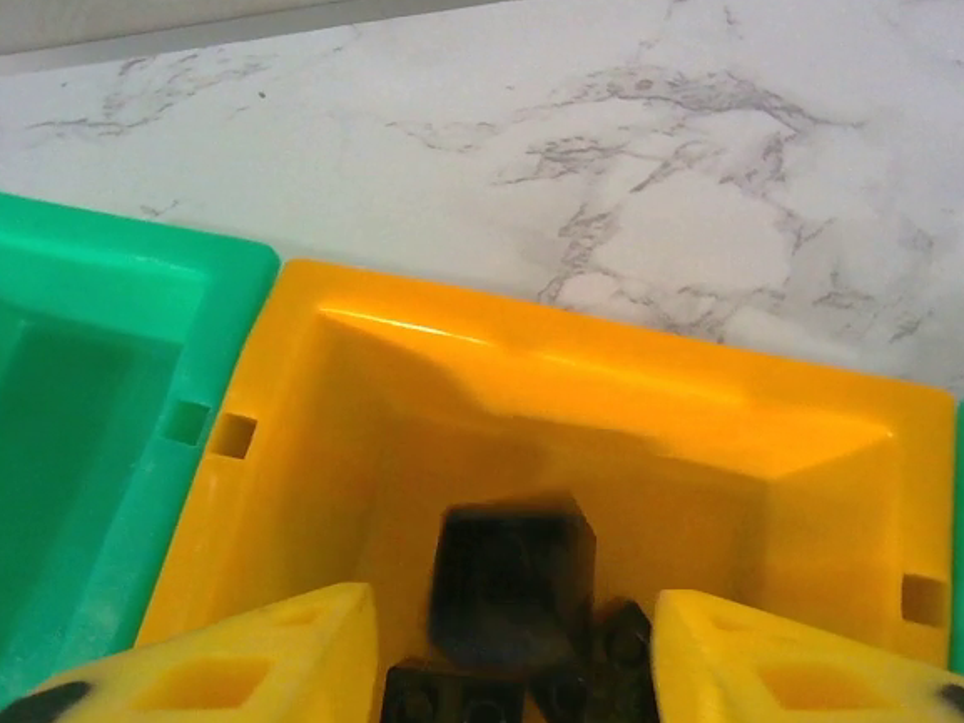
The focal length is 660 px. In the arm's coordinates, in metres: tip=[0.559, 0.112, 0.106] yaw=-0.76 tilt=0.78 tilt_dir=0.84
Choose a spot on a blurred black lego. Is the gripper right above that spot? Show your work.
Blurred black lego: pixel (510, 588)
Going straight down, the gripper lands at: (525, 616)
Gap right in the image: about -0.003 m
Gap up in the image: about 0.006 m
Image right, in the arm's axes = (cos(yaw), sin(yaw)) = (cos(-0.76), sin(-0.76)) = (0.725, -0.689)
Image up, in the arm's axes = (-sin(yaw), cos(yaw)) = (0.689, 0.725)
Move = gap right * image right + gap up * image up = -0.003 * (0.725, -0.689) + 0.006 * (0.689, 0.725) = (0.002, 0.006) m
Target = tip + move = (0.559, 0.112) + (0.002, 0.006) = (0.561, 0.118) m
Length of the move = sqrt(0.002^2 + 0.006^2) = 0.006 m
Lined up (within 0.02 m)? 0.006 < 0.02, so yes
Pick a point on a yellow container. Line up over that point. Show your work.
Yellow container: pixel (647, 429)
Going straight down, the gripper lands at: (525, 616)
Gap right in the image: about 0.026 m
Gap up in the image: about 0.037 m
Image right, in the arm's axes = (cos(yaw), sin(yaw)) = (cos(-0.76), sin(-0.76)) = (0.725, -0.689)
Image up, in the arm's axes = (-sin(yaw), cos(yaw)) = (0.689, 0.725)
Move = gap right * image right + gap up * image up = 0.026 * (0.725, -0.689) + 0.037 * (0.689, 0.725) = (0.044, 0.009) m
Target = tip + move = (0.559, 0.112) + (0.044, 0.009) = (0.603, 0.121) m
Length of the move = sqrt(0.044^2 + 0.009^2) = 0.045 m
Lined up before the move (within 0.02 m)? 0.045 >= 0.02, so no
